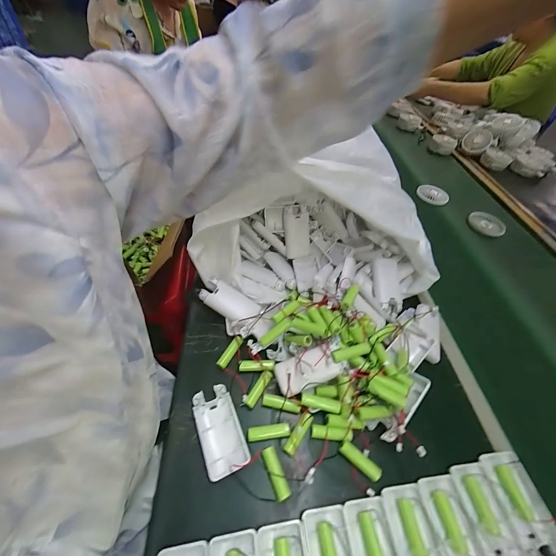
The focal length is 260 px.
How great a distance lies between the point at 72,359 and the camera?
0.473ft

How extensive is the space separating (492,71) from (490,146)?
71.9cm

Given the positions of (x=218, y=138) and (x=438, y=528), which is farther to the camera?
(x=438, y=528)

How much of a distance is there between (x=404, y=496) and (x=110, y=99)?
0.44 meters

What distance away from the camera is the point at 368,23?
7.59 inches

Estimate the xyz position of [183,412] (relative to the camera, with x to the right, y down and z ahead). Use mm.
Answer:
(-118, 169, 327)

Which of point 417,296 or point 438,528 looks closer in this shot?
point 438,528

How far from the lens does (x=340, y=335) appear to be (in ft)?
1.18

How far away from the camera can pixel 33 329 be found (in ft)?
0.44

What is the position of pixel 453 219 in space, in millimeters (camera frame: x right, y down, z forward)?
(473, -159, 702)

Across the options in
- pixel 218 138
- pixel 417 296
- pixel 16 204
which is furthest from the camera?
pixel 417 296

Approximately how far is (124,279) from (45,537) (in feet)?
0.53

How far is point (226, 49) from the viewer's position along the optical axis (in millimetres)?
191

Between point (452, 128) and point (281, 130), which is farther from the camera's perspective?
point (452, 128)

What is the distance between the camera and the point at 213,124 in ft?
0.61

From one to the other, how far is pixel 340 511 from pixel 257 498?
89 millimetres

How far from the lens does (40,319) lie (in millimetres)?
131

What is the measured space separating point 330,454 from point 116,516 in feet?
0.73

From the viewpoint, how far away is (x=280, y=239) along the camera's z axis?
1.596 ft

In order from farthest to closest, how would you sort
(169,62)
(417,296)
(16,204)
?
(417,296) > (169,62) > (16,204)

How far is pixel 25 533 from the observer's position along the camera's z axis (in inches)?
5.86

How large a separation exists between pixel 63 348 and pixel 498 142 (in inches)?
51.13

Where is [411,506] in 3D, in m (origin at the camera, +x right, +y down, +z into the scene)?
(0.144, 0.246, 0.280)
